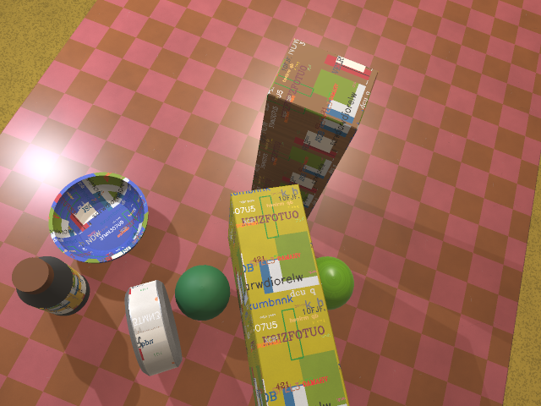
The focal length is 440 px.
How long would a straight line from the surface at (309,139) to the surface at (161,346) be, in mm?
221 mm
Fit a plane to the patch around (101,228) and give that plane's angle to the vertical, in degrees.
90 degrees
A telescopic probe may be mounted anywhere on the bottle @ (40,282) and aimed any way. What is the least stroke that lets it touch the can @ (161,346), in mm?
49 mm
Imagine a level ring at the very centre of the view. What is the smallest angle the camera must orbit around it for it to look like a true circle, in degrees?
22 degrees
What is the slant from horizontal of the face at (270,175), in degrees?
90 degrees
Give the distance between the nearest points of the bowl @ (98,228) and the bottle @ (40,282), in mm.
8 mm
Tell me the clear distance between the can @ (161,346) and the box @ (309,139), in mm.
138 mm
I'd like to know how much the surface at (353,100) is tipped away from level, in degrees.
0 degrees
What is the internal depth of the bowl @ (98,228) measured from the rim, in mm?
31 mm
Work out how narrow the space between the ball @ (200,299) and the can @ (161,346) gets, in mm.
7 mm
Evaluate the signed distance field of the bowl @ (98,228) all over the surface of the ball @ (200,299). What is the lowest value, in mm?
57 mm
